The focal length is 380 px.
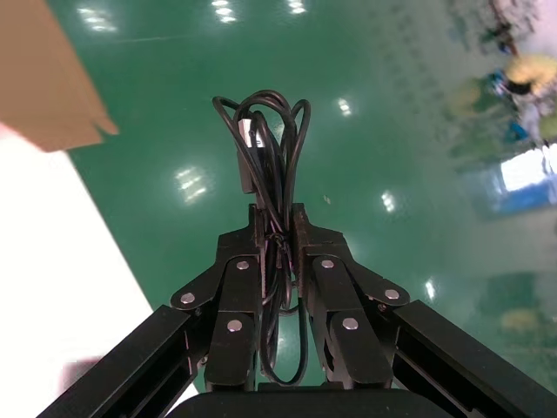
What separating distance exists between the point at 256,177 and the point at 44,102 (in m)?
0.41

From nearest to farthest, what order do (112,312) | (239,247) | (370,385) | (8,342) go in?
1. (370,385)
2. (239,247)
3. (8,342)
4. (112,312)

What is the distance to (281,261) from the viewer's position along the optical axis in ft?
0.50

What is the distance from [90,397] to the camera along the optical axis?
69mm

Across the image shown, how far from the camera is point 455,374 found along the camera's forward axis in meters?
0.08

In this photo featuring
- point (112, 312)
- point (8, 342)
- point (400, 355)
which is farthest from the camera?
point (112, 312)

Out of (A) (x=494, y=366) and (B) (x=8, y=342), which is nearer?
(A) (x=494, y=366)

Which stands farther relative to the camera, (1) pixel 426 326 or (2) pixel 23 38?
(2) pixel 23 38

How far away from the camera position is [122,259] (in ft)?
1.46

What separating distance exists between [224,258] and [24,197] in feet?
1.20

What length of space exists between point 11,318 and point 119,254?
12.8 centimetres

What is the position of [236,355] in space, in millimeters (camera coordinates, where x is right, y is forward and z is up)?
(-9, 80, -31)

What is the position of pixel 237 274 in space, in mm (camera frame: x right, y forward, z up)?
(-12, 110, -19)

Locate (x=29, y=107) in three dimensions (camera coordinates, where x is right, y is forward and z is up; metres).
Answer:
(-0.277, 0.402, 0.113)

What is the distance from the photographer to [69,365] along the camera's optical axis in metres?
0.38

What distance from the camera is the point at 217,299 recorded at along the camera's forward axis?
104 mm

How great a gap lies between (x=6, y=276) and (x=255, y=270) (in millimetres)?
362

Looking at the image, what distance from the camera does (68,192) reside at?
0.42 m

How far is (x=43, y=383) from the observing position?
357 mm

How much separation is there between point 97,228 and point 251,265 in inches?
14.92

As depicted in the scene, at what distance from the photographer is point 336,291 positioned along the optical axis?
0.10m

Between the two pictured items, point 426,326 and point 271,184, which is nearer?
point 426,326

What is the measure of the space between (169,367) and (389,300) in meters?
0.06
